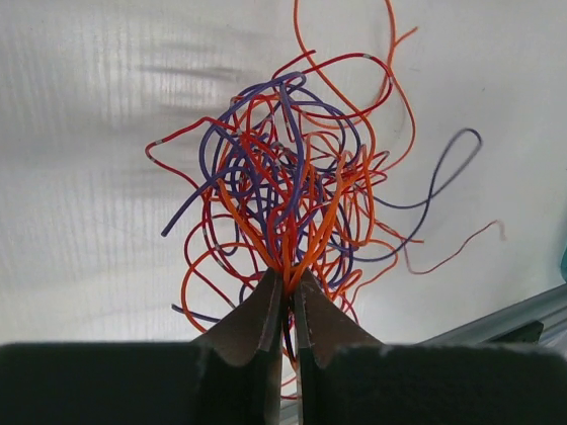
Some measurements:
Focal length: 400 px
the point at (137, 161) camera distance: 20 centimetres.
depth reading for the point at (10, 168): 17 centimetres.
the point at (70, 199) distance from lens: 19 centimetres.
